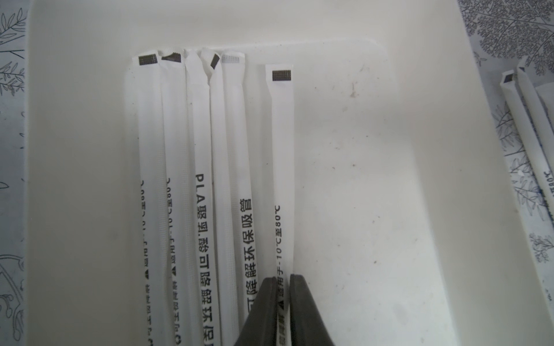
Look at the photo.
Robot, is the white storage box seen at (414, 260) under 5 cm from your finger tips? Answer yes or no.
no

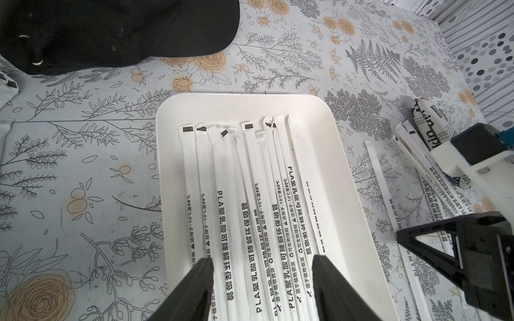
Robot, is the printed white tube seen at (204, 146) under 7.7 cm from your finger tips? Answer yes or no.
no

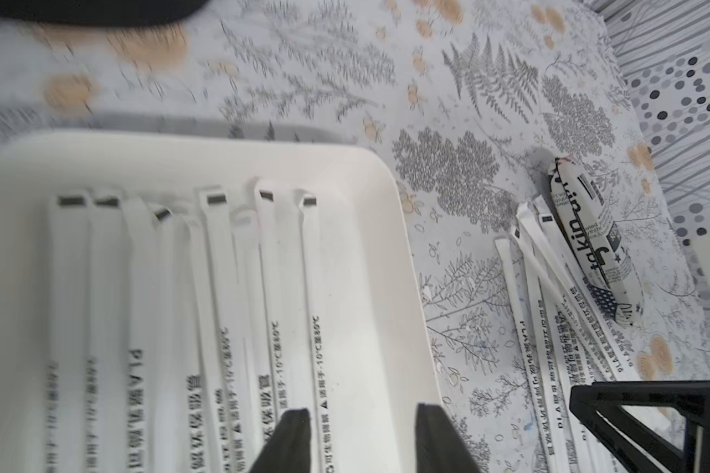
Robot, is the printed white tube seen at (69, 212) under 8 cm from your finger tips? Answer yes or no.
no

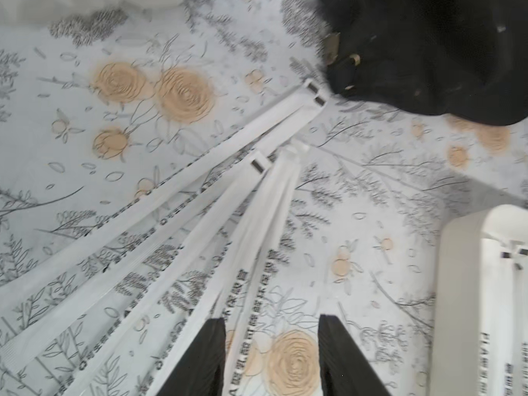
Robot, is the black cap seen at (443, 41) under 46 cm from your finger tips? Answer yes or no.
yes

